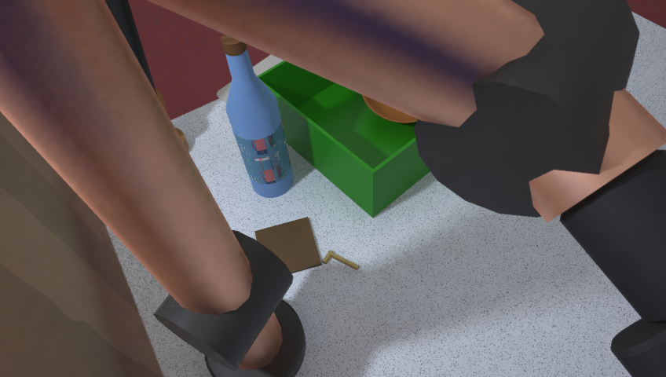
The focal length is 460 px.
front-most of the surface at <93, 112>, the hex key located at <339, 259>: surface at <93, 112>
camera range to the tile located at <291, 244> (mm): 738
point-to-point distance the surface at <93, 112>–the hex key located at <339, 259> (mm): 508
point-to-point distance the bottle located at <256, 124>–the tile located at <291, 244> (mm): 204
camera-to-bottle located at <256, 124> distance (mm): 659
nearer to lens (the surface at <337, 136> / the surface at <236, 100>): surface at <236, 100>
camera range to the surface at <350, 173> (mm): 728
